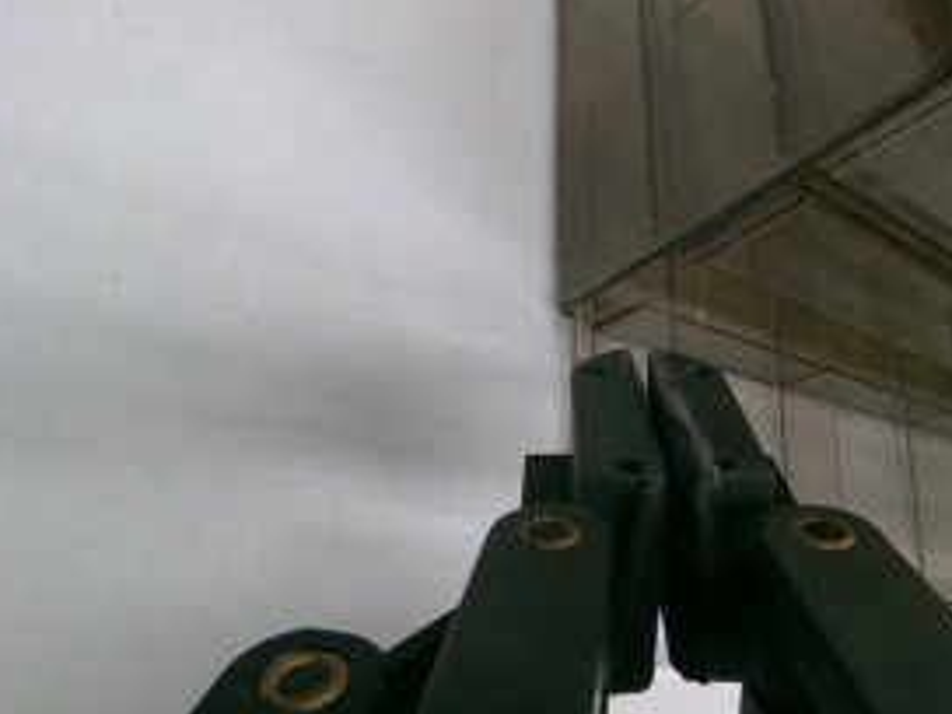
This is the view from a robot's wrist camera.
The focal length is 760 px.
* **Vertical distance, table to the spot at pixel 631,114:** 30 mm
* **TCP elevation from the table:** 61 mm
